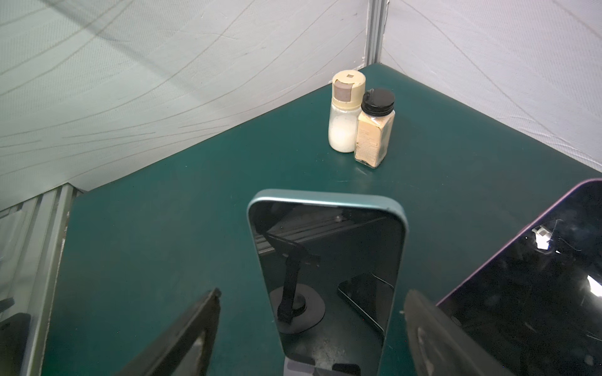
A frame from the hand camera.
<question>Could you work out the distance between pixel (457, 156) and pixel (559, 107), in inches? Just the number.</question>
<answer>6.3</answer>
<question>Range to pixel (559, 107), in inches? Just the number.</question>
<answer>12.8</answer>
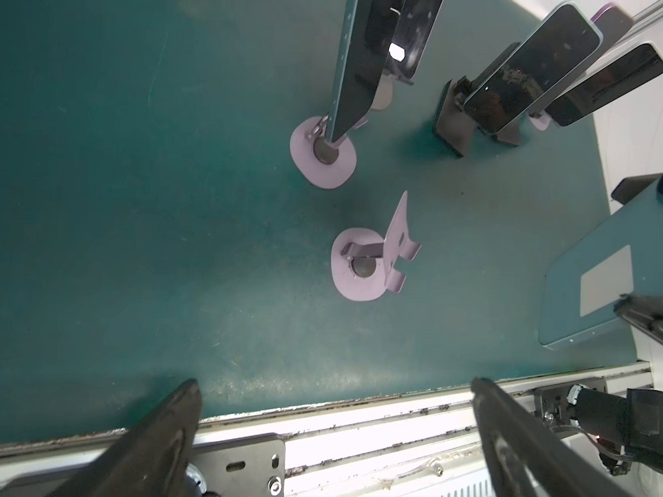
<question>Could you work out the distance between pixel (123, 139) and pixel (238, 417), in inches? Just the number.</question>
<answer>10.3</answer>
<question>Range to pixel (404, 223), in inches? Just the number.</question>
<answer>10.5</answer>
